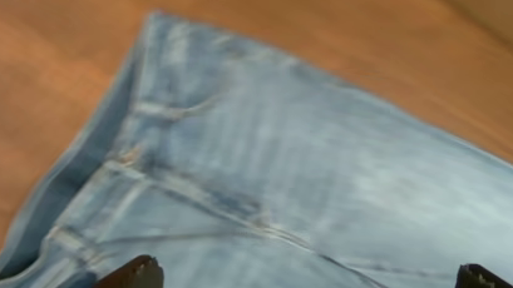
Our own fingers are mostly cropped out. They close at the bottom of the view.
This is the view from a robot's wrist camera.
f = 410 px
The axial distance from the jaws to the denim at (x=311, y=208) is 32.6 centimeters.
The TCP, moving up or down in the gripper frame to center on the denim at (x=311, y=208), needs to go 22.2 centimeters down.
